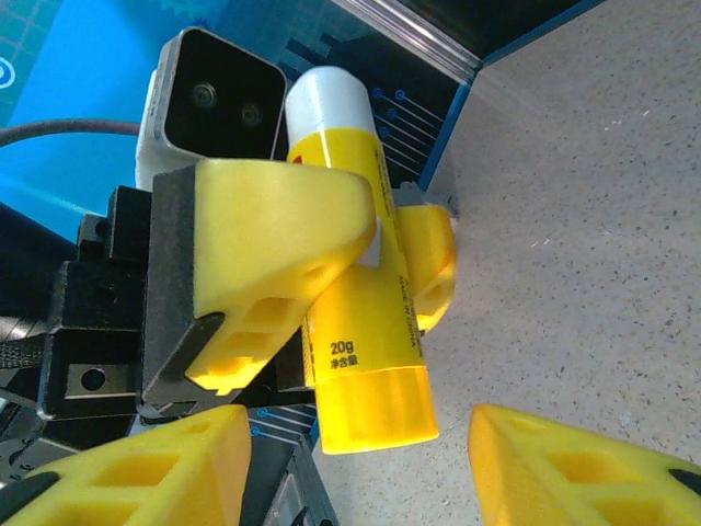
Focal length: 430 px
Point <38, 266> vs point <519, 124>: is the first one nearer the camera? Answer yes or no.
Yes.

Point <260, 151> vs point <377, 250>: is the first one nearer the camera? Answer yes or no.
No.

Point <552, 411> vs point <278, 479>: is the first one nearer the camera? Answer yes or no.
Yes.

